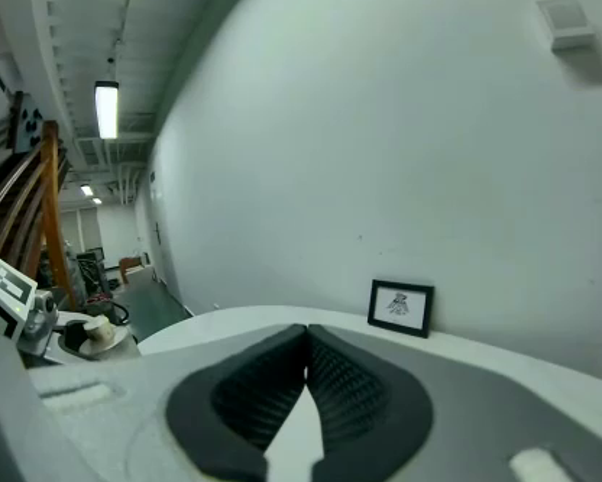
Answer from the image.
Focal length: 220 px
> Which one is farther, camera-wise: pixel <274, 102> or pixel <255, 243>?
My answer is pixel <255, 243>.
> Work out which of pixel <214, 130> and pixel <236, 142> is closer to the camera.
Pixel <236, 142>, I think.
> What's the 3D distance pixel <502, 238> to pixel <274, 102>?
Estimated: 797 mm.
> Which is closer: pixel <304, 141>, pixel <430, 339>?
Pixel <430, 339> is closer to the camera.
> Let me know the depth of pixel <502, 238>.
About 314 mm from the camera.
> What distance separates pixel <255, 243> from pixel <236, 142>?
Roughly 488 mm.
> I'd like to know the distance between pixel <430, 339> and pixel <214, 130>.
Roughly 1351 mm in a straight line.
